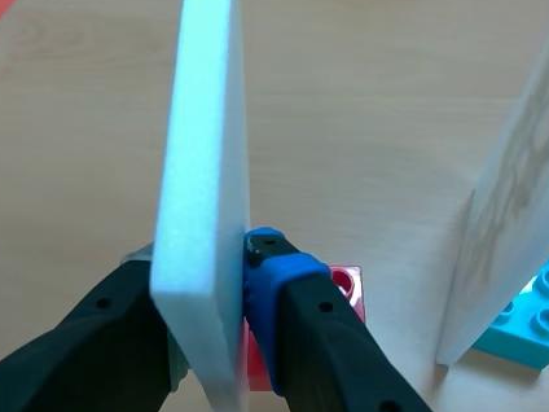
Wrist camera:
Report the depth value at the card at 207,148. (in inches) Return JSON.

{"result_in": 3}

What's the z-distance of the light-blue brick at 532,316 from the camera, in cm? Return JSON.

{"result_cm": 18}

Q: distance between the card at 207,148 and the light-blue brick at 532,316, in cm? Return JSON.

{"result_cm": 15}

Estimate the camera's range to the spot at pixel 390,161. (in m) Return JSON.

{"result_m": 0.26}

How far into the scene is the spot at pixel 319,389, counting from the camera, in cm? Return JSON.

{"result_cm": 8}

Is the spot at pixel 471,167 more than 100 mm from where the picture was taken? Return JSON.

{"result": true}

